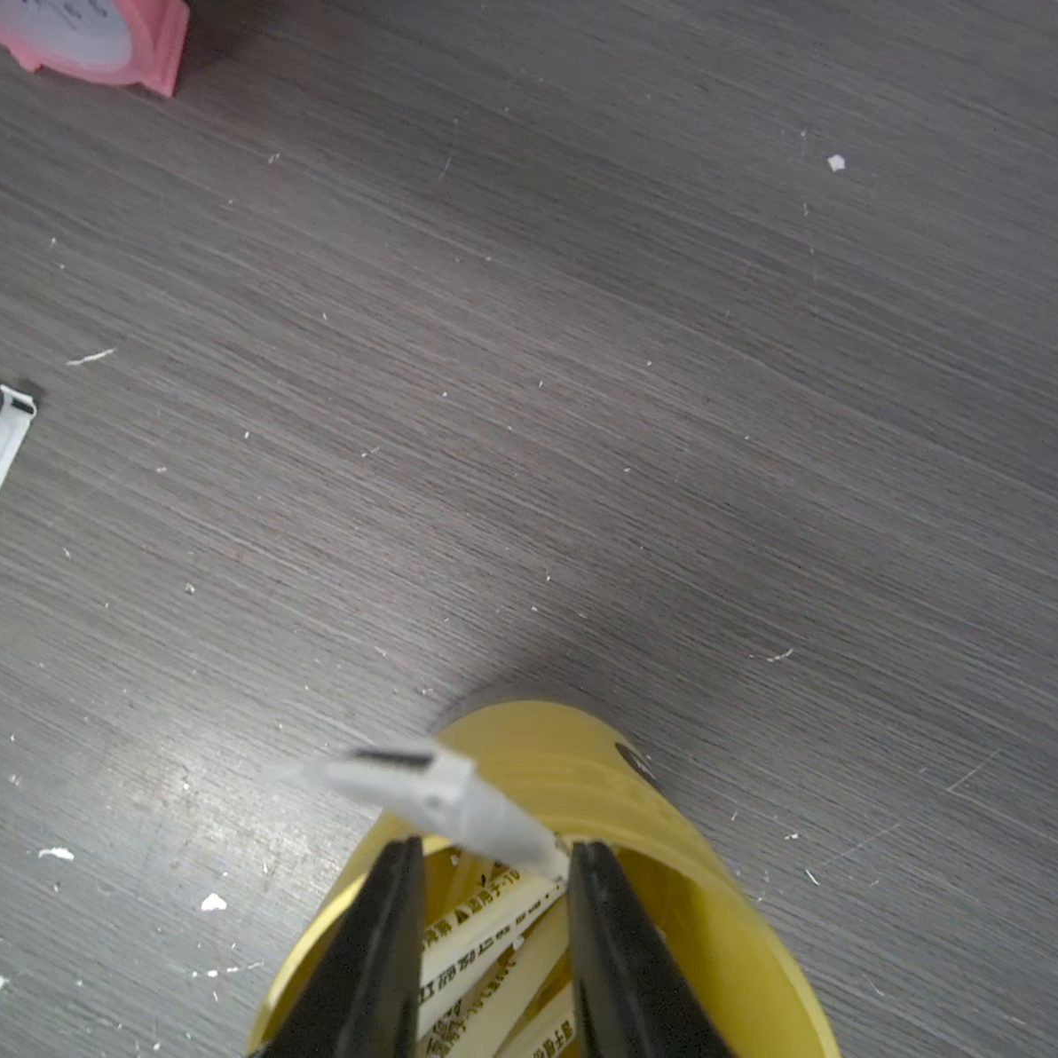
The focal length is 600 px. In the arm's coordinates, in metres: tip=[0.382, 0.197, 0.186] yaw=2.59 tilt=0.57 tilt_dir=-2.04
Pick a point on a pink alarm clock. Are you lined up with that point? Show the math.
Pink alarm clock: pixel (108, 39)
Where the gripper would land: (530, 695)
Offset right in the image ~ -0.178 m
Offset up in the image ~ 0.259 m
Image right, in the arm's axes = (cos(yaw), sin(yaw)) = (cos(2.59), sin(2.59)) = (-0.852, 0.524)
Image up, in the arm's axes = (-sin(yaw), cos(yaw)) = (-0.524, -0.852)
Move = offset right * image right + offset up * image up = -0.178 * (-0.852, 0.524) + 0.259 * (-0.524, -0.852) = (0.016, -0.314) m
Target = tip + move = (0.382, 0.197) + (0.016, -0.314) = (0.398, -0.117) m
Distance to move = sqrt(0.016**2 + (-0.314)**2) = 0.314 m
Lined up (within 0.02 m)? 0.314 >= 0.02, so no
